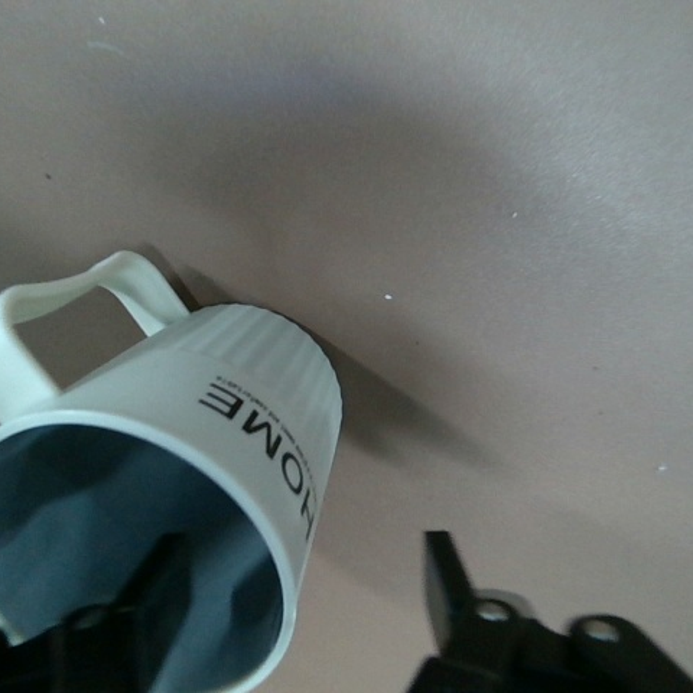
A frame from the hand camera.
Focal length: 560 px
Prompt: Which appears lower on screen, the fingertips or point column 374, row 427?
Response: The fingertips

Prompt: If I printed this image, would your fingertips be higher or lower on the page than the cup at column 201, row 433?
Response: Lower

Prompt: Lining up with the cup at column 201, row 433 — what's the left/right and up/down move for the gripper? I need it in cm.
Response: Left: 2.0 centimeters, up: 4.6 centimeters

